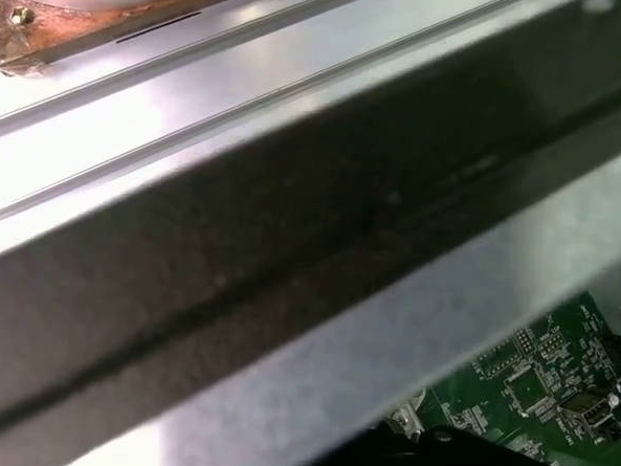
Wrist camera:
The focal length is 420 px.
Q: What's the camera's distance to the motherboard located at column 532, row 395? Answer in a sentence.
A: Measured from the camera, the motherboard located at column 532, row 395 is 0.180 metres away.
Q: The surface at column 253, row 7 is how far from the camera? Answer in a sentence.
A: Measured from the camera, the surface at column 253, row 7 is 0.214 metres away.
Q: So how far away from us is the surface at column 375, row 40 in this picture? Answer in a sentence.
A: From where the picture was taken, the surface at column 375, row 40 is about 0.221 metres away.
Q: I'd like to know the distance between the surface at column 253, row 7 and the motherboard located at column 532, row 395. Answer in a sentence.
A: Measured in 3D, the distance from the surface at column 253, row 7 to the motherboard located at column 532, row 395 is 0.229 metres.
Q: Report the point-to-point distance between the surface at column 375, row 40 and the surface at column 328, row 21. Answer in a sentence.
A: The Euclidean distance from the surface at column 375, row 40 to the surface at column 328, row 21 measures 0.027 metres.
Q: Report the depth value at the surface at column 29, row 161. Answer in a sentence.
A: Looking through the camera, the surface at column 29, row 161 is about 0.185 metres away.
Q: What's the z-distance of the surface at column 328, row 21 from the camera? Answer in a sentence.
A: The distance from the camera to the surface at column 328, row 21 is 0.219 metres.
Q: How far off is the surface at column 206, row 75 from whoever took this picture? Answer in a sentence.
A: The camera is separated from the surface at column 206, row 75 by 0.205 metres.
